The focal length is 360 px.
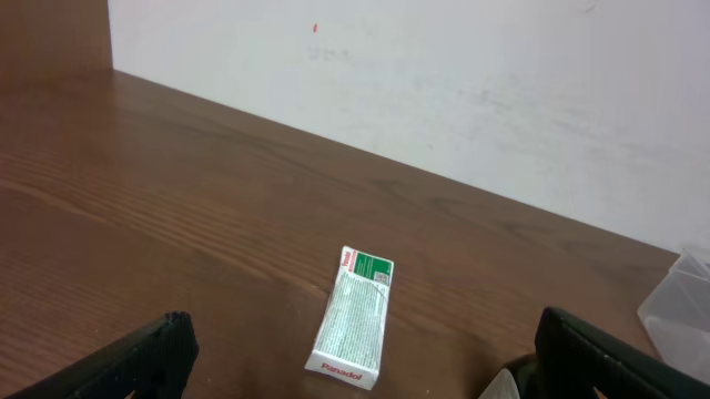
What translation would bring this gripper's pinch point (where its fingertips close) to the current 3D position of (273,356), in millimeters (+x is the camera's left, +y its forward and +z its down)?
(62, 171, 82)

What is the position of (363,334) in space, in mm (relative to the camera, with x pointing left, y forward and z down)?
(-4, 265, 99)

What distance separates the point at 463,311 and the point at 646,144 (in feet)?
1.350

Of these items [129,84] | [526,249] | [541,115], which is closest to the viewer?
[526,249]

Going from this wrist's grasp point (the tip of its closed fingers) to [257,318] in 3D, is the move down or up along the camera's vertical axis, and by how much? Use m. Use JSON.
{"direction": "down", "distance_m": 0.062}

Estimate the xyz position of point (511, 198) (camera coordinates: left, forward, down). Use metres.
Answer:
(-0.259, 0.608, -0.003)

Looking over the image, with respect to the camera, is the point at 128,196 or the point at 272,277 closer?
the point at 272,277

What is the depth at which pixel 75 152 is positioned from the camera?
0.409 m

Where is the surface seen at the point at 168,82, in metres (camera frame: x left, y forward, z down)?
(0.341, 0.639, -0.211)

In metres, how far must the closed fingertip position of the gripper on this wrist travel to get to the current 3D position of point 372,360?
0.177

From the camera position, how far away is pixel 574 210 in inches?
23.44

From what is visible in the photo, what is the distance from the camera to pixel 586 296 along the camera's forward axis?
43.2cm

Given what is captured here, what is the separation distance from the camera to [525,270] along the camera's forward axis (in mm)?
444

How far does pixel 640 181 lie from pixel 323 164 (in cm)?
49.0

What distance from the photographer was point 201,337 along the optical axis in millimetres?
263

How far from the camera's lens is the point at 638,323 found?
414 mm

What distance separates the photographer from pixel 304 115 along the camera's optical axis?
2.020 feet

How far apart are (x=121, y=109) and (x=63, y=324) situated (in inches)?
15.10

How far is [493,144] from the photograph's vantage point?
571 millimetres

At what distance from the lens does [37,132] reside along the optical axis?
42.3 cm

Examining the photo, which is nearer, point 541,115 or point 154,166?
point 154,166

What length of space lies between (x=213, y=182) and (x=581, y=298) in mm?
462

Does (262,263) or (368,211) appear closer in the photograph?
(262,263)

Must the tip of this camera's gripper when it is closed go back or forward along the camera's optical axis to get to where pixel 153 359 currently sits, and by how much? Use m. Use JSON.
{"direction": "back", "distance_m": 0.017}

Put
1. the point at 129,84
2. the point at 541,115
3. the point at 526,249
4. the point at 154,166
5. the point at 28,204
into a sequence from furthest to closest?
1. the point at 129,84
2. the point at 541,115
3. the point at 526,249
4. the point at 154,166
5. the point at 28,204

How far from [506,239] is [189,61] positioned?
58.7cm

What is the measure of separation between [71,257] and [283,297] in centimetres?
17.4
